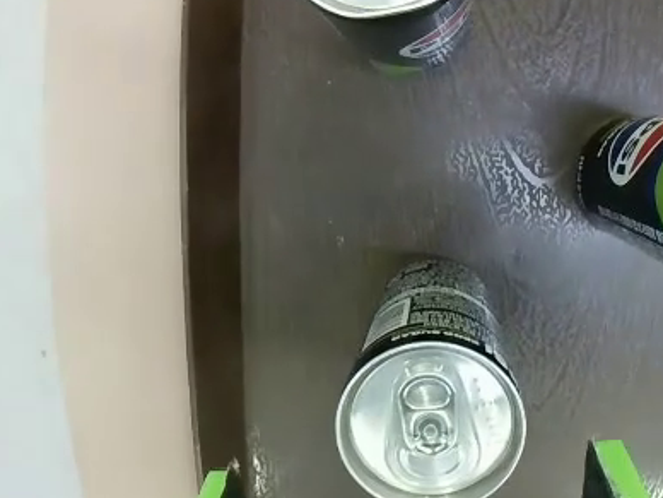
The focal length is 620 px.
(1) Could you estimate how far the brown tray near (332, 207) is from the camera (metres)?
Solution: approximately 0.279m
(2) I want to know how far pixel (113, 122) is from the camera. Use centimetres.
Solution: approximately 27.9cm
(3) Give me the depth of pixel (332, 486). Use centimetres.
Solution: approximately 30.4cm
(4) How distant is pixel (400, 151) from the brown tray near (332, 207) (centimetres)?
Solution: approximately 4.0cm
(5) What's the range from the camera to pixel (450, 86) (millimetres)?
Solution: approximately 266mm
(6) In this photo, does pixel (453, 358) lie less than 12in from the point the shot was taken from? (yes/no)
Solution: yes
